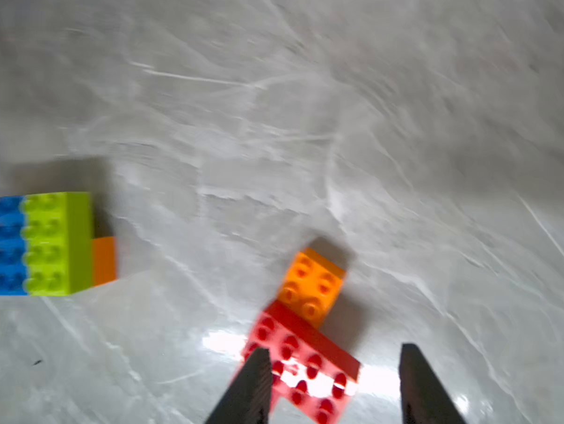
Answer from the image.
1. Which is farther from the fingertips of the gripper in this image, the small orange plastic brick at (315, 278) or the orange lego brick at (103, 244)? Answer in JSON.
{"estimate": "orange lego brick"}
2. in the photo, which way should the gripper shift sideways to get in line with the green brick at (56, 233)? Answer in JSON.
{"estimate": "left"}
